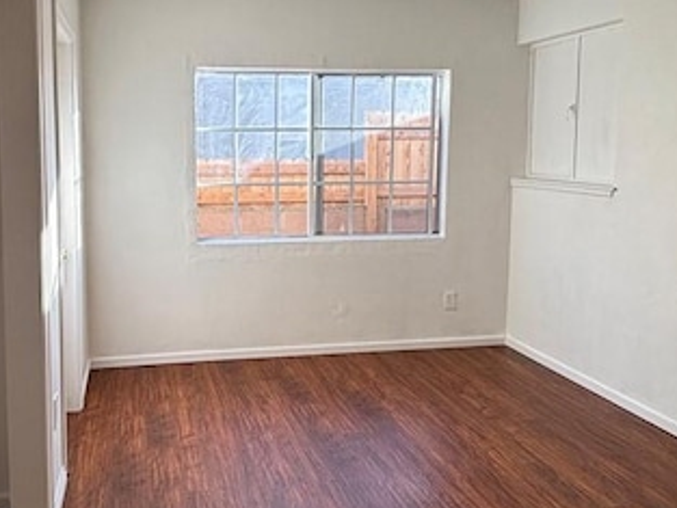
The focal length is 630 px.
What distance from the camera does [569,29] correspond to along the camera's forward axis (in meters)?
3.81

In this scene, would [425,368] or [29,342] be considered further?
[425,368]

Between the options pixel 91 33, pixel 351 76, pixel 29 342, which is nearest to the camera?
pixel 29 342

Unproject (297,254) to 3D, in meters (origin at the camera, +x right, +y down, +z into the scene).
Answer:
(-0.28, -0.01, 4.07)

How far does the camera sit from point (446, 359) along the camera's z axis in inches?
167

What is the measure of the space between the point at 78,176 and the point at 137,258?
0.67 meters

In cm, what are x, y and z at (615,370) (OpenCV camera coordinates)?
(143, 60, 369)

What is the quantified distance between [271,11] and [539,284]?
239cm

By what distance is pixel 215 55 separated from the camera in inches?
145

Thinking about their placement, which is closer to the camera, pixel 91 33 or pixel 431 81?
pixel 91 33

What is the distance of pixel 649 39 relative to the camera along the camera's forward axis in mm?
3303

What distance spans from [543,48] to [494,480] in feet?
8.85

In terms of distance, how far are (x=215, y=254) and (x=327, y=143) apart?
1.02m

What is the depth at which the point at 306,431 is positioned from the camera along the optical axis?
313cm

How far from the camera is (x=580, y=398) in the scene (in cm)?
374

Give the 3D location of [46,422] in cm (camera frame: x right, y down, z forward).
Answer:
(-98, 57, 205)

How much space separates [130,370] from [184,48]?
1.97m

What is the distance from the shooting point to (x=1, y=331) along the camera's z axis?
7.18 feet

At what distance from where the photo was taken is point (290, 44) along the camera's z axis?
12.6 feet

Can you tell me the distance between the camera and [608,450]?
3144 millimetres

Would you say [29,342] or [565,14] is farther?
[565,14]

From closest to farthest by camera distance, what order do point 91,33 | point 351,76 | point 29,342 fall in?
point 29,342 < point 91,33 < point 351,76

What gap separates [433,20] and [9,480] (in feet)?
11.4
